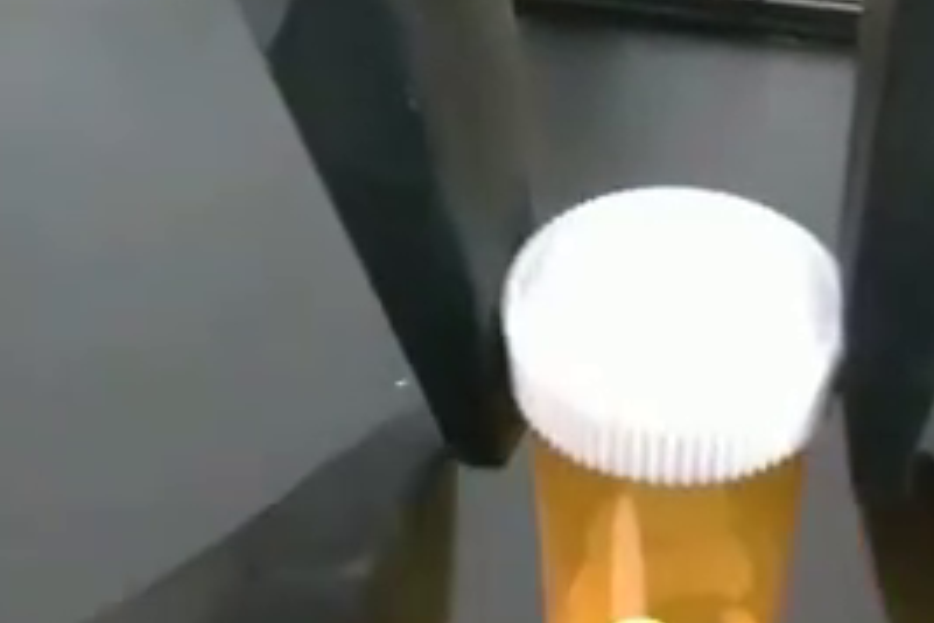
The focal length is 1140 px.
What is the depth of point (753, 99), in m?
0.507
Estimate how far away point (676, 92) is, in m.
0.504
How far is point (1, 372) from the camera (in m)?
0.335
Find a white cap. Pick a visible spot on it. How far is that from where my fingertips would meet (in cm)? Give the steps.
Where the fingertips would meet: pixel (657, 435), depth ≈ 10.9 cm
White cap: pixel (669, 292), depth ≈ 8.5 cm
Ahead = object depth − fingertip depth = 8.5 − 10.9 = -2.4 cm
Right of the fingertips ≈ -0.1 cm
Down from the fingertips ≈ -1.5 cm
Distance = √(ahead² + right² + down²) = √((-2.4)² + (-0.1)² + (-1.5)²) = 2.8 cm
